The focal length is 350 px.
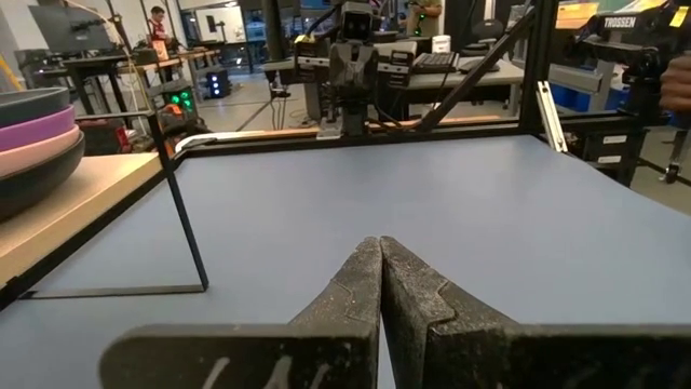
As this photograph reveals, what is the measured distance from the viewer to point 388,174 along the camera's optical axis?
1.912 feet

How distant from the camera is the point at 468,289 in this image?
1.049 ft

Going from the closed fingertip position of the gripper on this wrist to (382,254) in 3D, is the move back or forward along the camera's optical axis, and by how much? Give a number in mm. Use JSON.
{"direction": "back", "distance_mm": 18}

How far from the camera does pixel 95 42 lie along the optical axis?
11.975 ft

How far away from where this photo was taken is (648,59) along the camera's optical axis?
25.80 inches

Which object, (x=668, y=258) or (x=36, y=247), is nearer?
(x=36, y=247)

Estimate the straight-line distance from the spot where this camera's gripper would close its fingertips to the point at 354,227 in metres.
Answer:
0.325

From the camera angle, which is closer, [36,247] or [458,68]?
[36,247]

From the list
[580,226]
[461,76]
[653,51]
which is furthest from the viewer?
[461,76]

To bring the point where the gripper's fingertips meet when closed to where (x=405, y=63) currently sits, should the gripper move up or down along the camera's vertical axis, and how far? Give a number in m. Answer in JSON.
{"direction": "up", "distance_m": 0.228}

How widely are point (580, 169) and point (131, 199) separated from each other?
708 millimetres

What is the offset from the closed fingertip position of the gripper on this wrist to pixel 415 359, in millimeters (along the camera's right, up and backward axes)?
(3, -12, 42)

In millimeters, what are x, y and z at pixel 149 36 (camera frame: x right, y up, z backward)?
(-2394, 1953, -4169)

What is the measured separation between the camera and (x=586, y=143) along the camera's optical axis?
0.724 metres

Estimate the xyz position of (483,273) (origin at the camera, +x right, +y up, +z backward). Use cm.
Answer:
(13.0, -7.3, -33.6)

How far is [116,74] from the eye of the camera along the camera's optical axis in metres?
3.721

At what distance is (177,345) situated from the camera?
0.034 metres

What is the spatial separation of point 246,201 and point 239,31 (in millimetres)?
4972

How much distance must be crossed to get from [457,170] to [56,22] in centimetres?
465.7

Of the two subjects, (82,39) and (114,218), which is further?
(82,39)

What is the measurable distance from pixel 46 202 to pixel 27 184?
0.088 feet

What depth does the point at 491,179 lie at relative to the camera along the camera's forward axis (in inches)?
20.78

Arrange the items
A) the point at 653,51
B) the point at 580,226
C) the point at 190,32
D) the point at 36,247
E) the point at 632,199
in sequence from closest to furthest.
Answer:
1. the point at 36,247
2. the point at 580,226
3. the point at 632,199
4. the point at 653,51
5. the point at 190,32

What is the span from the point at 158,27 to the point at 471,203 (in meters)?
4.959

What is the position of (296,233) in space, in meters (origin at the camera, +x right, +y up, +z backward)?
(-0.064, -0.044, -0.433)

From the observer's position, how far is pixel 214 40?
15.514 ft

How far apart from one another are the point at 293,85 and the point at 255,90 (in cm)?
421.2
